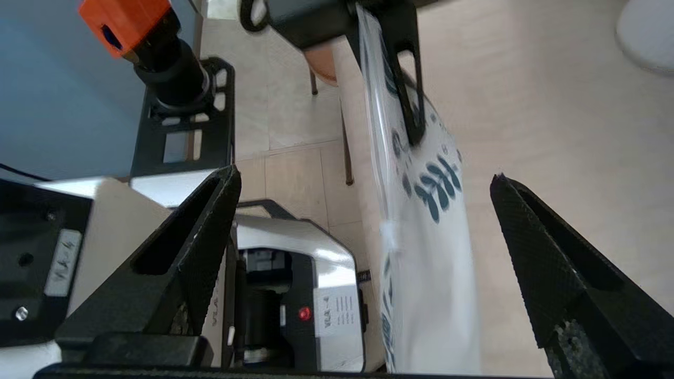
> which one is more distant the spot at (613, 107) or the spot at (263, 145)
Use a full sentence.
In this photo, of the spot at (613, 107) and the spot at (263, 145), the more distant one is the spot at (263, 145).
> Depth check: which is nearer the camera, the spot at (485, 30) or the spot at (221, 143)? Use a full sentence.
Of the spot at (485, 30) and the spot at (221, 143), the camera is closer to the spot at (485, 30).
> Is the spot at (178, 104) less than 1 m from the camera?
Yes
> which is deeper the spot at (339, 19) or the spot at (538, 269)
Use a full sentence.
Of the spot at (339, 19) and the spot at (538, 269), the one with the larger depth is the spot at (339, 19).
